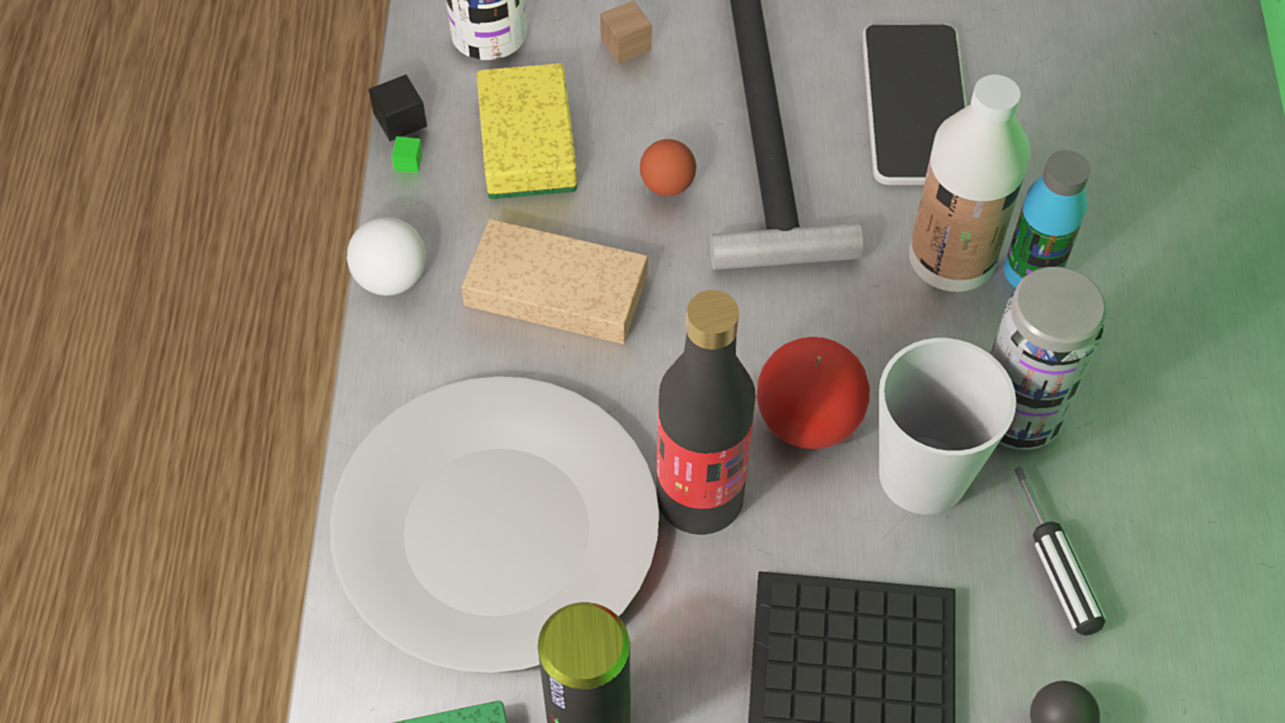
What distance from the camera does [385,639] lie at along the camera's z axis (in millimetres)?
1128

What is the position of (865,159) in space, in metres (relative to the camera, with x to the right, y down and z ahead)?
(0.173, -0.157, 1.337)

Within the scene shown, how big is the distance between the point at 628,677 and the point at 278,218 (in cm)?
139.3

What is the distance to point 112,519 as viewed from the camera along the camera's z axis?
2.038m

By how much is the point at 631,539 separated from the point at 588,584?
42 mm

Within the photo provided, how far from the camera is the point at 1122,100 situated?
136.9cm

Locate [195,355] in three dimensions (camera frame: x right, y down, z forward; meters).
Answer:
(-0.560, -0.007, 2.157)

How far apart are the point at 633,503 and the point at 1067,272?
0.323 m

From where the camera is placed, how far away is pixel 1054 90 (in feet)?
4.507

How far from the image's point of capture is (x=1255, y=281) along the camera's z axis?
4.194 ft

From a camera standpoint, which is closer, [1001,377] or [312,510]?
[1001,377]

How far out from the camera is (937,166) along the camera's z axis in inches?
46.45

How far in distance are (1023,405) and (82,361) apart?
138.5 cm

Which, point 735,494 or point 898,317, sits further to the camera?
point 898,317

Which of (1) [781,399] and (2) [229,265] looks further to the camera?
(2) [229,265]

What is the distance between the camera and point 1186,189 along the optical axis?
132.3 centimetres

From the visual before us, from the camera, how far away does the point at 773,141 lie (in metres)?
1.313
